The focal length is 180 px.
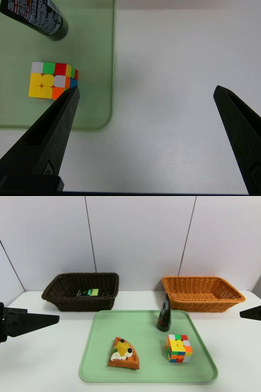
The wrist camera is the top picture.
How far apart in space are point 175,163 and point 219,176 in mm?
81

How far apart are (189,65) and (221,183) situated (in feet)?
0.704

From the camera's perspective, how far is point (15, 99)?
0.322 meters

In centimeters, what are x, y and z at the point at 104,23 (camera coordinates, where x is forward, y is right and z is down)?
(32.7, -4.9, -13.8)

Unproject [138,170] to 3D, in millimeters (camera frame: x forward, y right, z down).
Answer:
(310, 14, 128)

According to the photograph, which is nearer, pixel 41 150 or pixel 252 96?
pixel 41 150

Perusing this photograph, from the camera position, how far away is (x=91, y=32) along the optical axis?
32.7cm

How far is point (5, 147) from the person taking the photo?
31.8 cm

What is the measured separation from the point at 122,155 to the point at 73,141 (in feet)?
0.302

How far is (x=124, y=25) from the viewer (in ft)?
1.075

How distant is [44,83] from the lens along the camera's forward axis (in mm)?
267

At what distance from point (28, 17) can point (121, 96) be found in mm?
181

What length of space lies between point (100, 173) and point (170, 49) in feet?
0.840

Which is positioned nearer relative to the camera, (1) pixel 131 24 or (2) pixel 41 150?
(2) pixel 41 150

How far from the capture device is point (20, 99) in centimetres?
32.2

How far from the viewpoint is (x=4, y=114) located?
0.321 m

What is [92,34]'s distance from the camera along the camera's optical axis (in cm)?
32.6

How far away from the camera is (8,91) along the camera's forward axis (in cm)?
32.3

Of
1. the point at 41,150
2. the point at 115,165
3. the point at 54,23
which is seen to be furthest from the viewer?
the point at 115,165

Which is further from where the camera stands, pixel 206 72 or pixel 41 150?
pixel 206 72

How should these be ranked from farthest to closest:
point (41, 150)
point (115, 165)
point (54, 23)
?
1. point (115, 165)
2. point (54, 23)
3. point (41, 150)

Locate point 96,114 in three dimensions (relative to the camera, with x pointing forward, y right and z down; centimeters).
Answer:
(31.7, -6.2, 2.9)

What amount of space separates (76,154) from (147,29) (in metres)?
0.261
